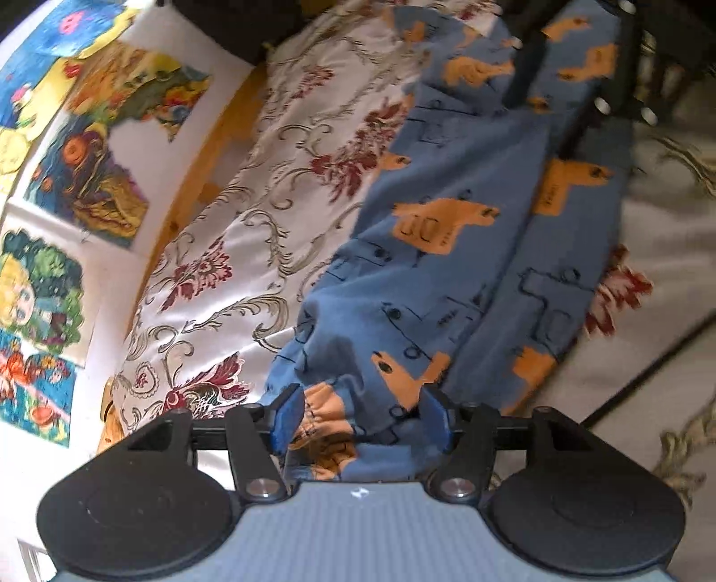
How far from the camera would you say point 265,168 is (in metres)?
0.48

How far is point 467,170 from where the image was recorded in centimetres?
21.0

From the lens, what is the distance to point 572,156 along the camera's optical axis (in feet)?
0.49

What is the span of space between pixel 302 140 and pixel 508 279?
44.1 centimetres

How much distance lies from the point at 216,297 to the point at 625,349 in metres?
0.43

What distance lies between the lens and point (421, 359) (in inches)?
7.06

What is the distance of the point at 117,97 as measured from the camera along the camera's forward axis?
1.733ft

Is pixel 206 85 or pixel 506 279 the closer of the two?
pixel 506 279

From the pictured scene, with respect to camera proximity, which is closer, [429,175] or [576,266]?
[576,266]

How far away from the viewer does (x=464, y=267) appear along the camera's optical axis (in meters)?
0.19

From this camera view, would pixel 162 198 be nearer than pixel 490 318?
No

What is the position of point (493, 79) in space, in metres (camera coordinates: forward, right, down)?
(0.185, 0.097, -0.168)

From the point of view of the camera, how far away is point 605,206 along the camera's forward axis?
0.13 m

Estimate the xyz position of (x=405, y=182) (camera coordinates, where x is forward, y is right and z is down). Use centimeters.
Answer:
(24.3, 3.5, -9.9)

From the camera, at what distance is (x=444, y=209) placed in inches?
8.23

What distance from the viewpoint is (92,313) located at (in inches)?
22.68

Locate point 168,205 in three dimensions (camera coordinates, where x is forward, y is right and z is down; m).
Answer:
(0.657, -0.452, -0.245)

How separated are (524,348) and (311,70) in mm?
571

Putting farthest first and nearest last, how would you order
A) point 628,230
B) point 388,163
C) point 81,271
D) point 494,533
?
point 81,271 > point 388,163 > point 628,230 > point 494,533

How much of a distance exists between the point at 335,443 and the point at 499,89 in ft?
0.84

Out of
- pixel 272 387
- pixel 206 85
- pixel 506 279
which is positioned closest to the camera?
pixel 506 279

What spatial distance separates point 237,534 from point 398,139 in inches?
11.37

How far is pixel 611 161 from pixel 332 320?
0.624 ft
